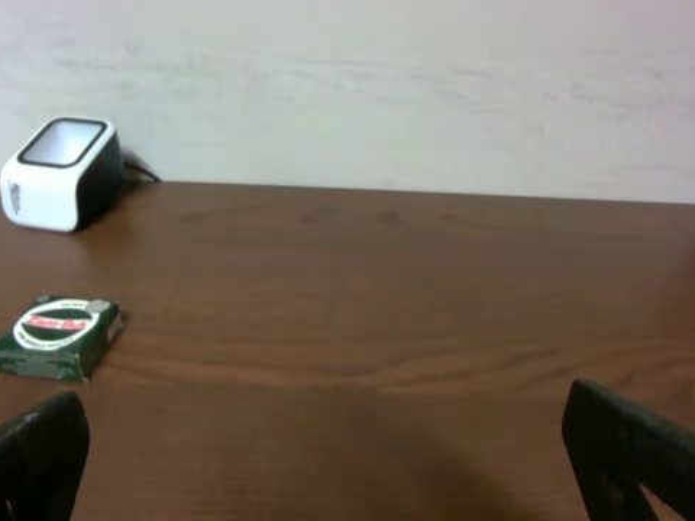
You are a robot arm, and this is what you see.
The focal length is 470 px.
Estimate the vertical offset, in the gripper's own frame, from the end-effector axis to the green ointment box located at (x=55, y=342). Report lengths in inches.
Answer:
Down: 4.4 in.
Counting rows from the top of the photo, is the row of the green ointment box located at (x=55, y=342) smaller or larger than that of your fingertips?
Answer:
Smaller.
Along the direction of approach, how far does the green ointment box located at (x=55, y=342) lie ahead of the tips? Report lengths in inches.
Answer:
7.5 in.
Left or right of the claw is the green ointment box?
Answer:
Left.
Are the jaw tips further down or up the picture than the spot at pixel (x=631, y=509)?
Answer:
Up.
